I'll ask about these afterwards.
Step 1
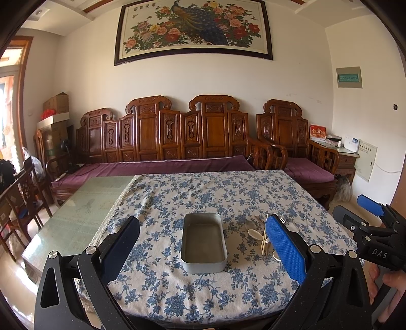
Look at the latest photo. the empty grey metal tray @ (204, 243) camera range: 0.47 m
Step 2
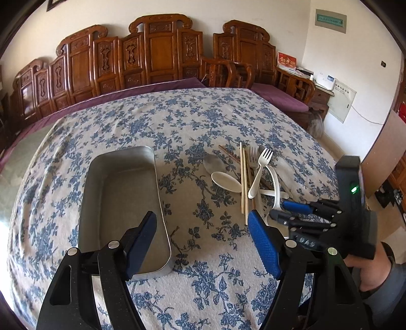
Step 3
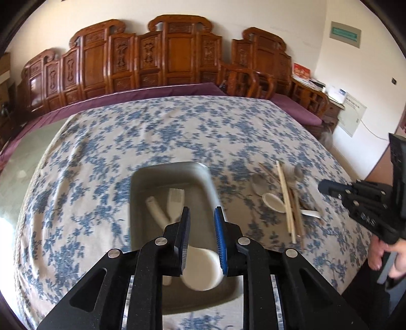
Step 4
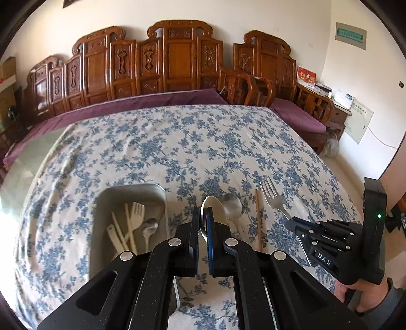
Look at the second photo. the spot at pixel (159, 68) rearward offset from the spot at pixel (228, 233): 0.80 m
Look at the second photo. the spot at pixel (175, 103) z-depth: 0.52 m
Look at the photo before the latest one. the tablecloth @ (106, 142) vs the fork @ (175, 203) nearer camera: The fork
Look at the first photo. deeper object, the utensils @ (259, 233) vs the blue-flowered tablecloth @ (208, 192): The blue-flowered tablecloth
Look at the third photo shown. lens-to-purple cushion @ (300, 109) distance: 1.01 m
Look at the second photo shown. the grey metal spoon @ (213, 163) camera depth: 0.31 m
